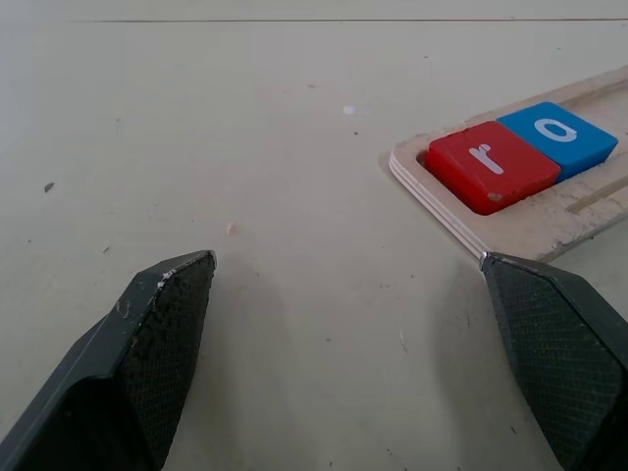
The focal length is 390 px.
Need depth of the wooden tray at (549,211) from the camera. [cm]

The camera's distance to the wooden tray at (549,211) comes out to 11.6 cm.

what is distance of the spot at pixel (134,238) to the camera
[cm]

The spot at pixel (134,238) has a depth from the camera of 11.3 cm.

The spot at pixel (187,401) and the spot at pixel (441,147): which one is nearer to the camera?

Of the spot at pixel (187,401) and the spot at pixel (441,147), the lower depth value goes to the spot at pixel (187,401).

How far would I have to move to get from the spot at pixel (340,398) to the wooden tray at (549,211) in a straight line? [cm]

The vector from the spot at pixel (340,398) to the wooden tray at (549,211) has a length of 8.5 cm.

